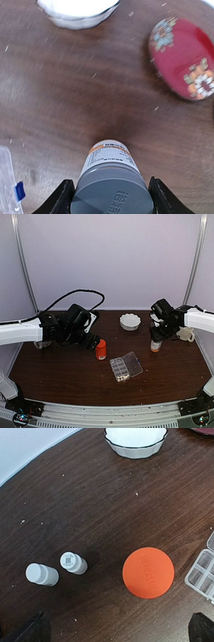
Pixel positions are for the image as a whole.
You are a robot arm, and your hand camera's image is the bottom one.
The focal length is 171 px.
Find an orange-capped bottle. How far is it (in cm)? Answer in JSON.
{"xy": [148, 572], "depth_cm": 16.4}
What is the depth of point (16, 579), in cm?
29.7
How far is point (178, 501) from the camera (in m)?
0.300
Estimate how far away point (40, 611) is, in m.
0.270
